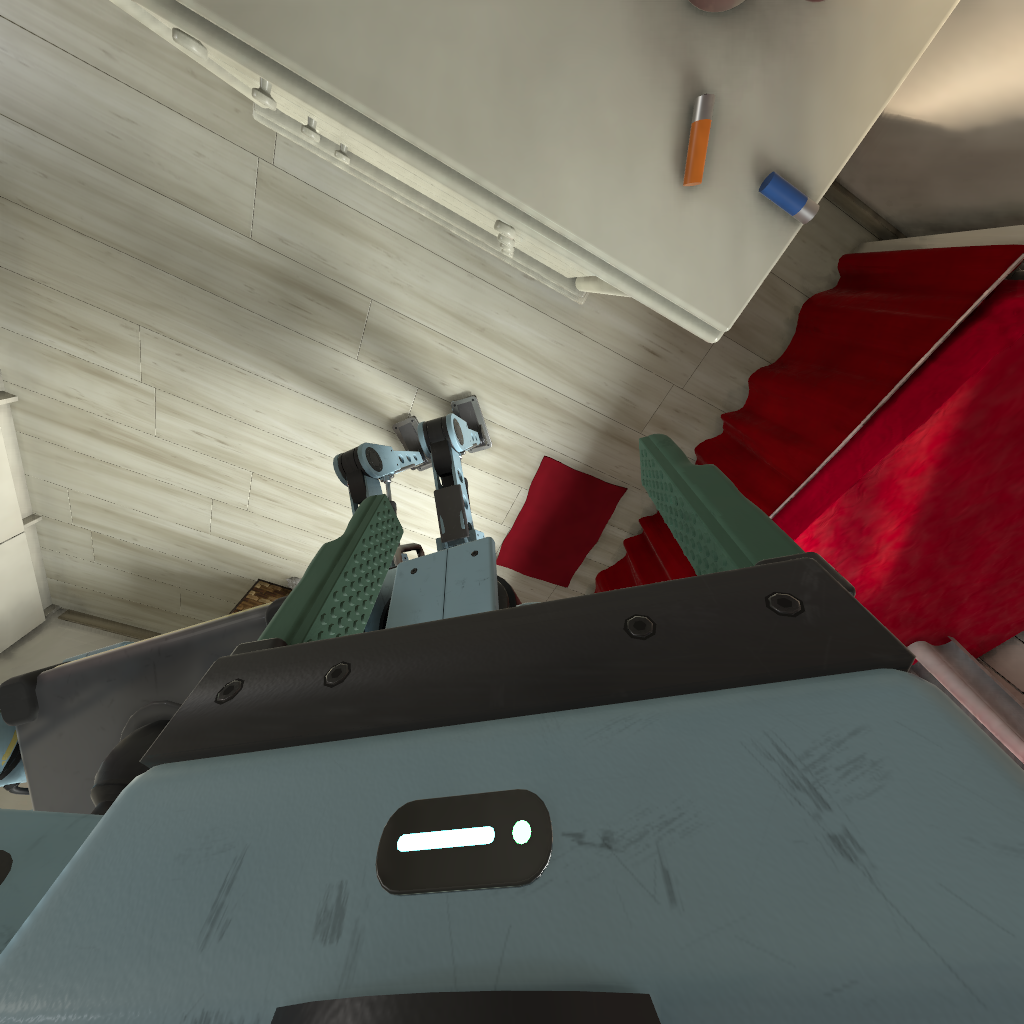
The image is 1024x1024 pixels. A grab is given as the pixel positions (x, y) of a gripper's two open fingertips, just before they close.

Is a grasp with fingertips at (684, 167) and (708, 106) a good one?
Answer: No

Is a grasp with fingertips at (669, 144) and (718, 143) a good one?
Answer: Yes

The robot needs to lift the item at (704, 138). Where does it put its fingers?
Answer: [[672, 148], [717, 143]]

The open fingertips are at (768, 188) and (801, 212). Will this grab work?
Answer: No

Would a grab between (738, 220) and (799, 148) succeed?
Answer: Yes

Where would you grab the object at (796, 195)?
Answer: [[767, 224], [804, 175]]

